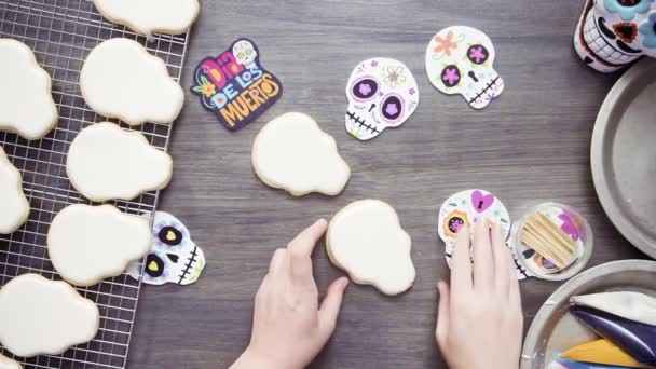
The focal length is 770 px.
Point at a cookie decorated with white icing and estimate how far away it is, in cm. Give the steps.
Location: (115, 163)
Edges: (68, 156), (172, 172)
Span in the image = sqrt((172 - 68)^2 + (172 - 156)^2) = 105 px
True span ≈ 9.7 cm
Depth = focal length * true span / span in the image = 770 * 9.7 / 105 = 71.1 cm
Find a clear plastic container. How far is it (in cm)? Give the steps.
Location: (568, 228)
Edges: (521, 263), (587, 222)
Span in the image = sqrt((587 - 521)^2 + (263 - 222)^2) = 78 px
True span ≈ 7.4 cm
Depth = focal length * true span / span in the image = 770 * 7.4 / 78 = 73.1 cm
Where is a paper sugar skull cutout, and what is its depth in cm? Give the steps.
Location: (470, 216)
Edges: (442, 204), (528, 274)
Span in the image = sqrt((528 - 442)^2 + (274 - 204)^2) = 111 px
True span ≈ 10.5 cm
Depth = focal length * true span / span in the image = 770 * 10.5 / 111 = 72.8 cm
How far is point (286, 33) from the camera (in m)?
0.736
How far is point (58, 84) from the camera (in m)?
0.730
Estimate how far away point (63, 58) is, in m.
0.730
